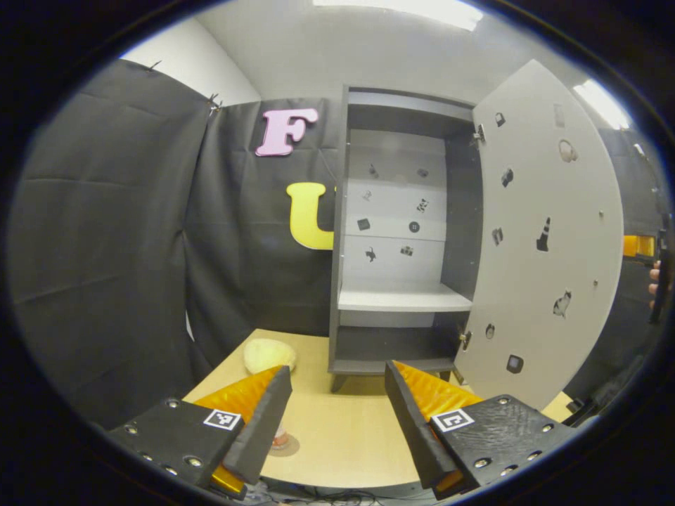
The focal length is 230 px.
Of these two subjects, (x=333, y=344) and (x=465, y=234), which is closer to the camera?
(x=333, y=344)

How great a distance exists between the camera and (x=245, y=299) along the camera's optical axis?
0.96 metres

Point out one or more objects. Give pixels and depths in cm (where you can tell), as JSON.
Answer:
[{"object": "wooden table", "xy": [346, 436]}, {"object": "round brown coaster", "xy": [294, 448]}, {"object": "dark cabinet", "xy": [405, 301], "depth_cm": 54.2}]

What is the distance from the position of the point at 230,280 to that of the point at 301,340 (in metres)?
0.45

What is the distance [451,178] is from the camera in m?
0.69

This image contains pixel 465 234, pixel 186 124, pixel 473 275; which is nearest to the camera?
pixel 473 275

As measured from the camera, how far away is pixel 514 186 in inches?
12.52

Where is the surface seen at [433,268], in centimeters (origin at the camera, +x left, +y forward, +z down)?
(-35.5, 77.5, 6.5)

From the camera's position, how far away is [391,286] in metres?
0.70

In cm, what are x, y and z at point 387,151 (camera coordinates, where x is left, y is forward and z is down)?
(-18.6, 74.3, -43.0)

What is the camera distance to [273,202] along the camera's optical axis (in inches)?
36.49

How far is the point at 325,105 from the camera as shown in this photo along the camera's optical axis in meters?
0.93

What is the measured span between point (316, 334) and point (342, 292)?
0.47 m

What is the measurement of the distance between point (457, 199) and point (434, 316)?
0.49 metres

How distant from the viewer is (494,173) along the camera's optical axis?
390mm

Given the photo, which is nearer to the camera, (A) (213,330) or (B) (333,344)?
(B) (333,344)

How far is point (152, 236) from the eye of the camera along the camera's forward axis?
681 mm

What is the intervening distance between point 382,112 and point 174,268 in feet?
3.44
